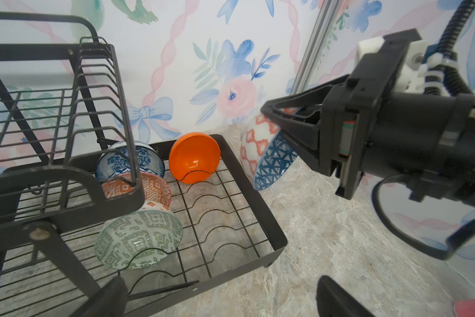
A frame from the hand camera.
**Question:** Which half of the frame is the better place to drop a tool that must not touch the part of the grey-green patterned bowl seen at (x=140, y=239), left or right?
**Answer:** right

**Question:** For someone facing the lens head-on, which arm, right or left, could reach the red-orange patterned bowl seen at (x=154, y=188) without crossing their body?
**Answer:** right

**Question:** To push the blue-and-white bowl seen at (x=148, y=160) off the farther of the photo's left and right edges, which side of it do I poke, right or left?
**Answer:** left

